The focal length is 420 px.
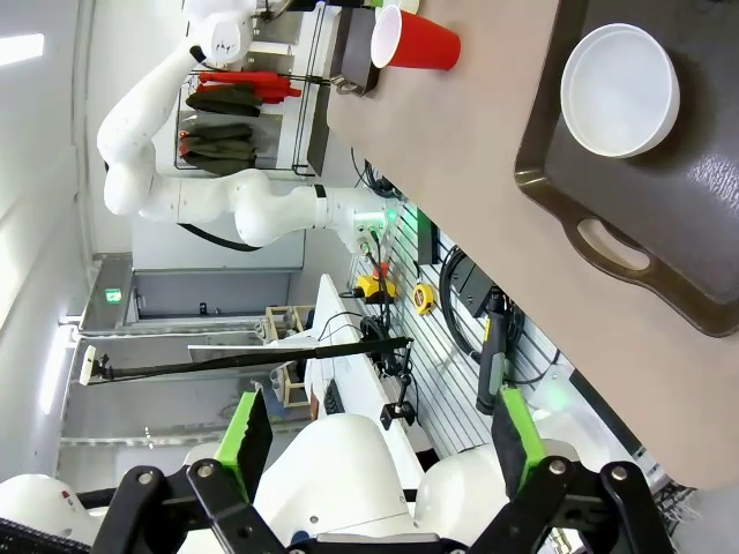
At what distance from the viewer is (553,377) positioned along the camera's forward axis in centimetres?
58.2

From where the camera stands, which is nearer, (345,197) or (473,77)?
(473,77)

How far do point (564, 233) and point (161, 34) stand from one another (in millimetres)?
3942

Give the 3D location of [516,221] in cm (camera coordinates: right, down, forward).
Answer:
(17.0, -7.4, 46.3)

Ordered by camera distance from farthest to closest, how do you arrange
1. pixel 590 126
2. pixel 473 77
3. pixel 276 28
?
pixel 276 28 → pixel 473 77 → pixel 590 126

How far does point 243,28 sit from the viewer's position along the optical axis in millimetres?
578

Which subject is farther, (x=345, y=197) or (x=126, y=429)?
(x=126, y=429)

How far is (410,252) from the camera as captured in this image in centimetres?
100.2

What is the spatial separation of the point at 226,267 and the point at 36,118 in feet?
8.13

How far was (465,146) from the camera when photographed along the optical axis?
1.796ft

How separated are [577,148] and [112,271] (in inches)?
181.48

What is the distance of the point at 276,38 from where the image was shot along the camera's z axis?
3.20 meters

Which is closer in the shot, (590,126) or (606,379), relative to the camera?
(590,126)

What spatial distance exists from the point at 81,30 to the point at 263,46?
176.7 centimetres

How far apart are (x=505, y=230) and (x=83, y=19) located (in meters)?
4.12

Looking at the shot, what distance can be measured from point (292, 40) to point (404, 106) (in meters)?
3.24

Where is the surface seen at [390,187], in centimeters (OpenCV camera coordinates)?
(5.3, -24.9, 104.8)

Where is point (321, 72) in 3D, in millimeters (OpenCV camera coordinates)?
(-454, -1989, 3553)

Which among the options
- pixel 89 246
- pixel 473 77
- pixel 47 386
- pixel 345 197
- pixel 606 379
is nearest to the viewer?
pixel 606 379

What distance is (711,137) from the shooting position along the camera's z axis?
231 millimetres

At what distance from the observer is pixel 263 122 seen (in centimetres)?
379.3

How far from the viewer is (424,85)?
2.086 ft

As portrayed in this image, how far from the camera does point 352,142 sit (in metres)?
0.94
